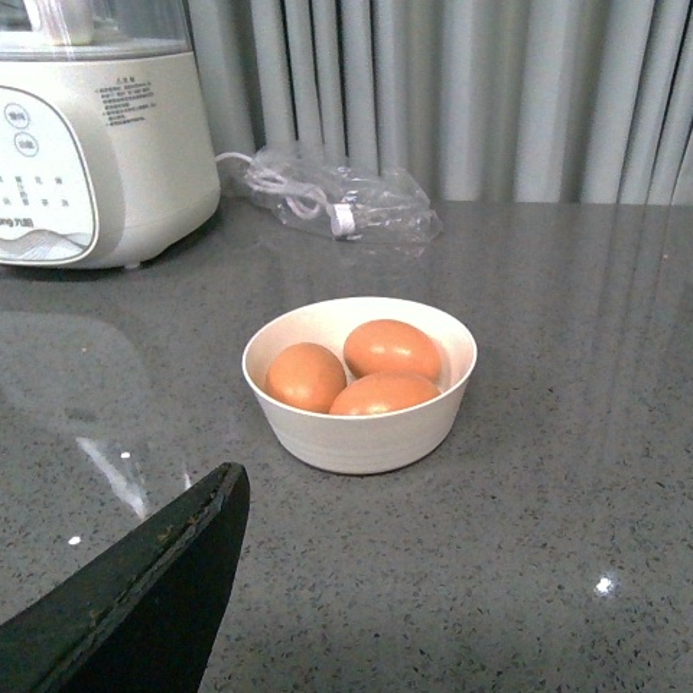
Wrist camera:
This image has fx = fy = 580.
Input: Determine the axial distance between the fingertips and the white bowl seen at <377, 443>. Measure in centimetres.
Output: 13.1 centimetres along the approach axis.
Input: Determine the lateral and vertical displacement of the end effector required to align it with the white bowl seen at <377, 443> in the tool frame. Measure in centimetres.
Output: Go 3.0 centimetres to the left and 9.8 centimetres down.
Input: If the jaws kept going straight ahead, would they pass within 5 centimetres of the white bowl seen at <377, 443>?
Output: no
